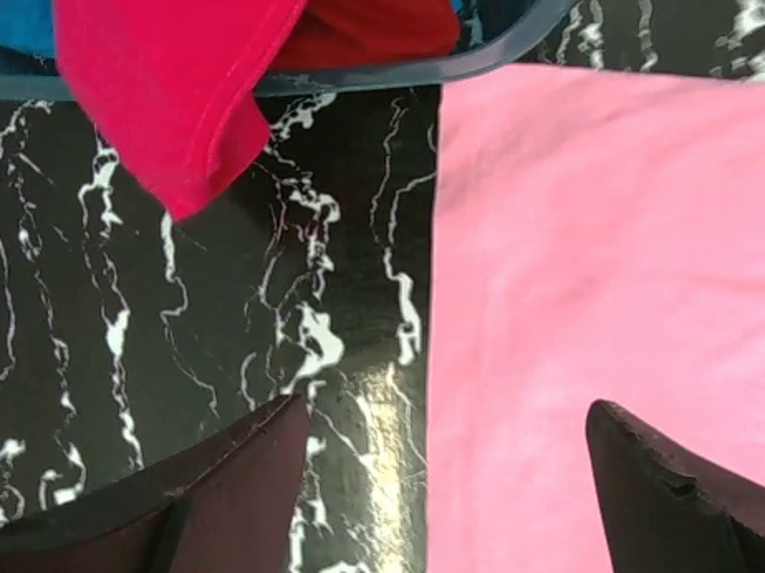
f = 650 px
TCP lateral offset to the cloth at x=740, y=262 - right by 16 cm
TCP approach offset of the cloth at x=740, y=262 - 18 cm
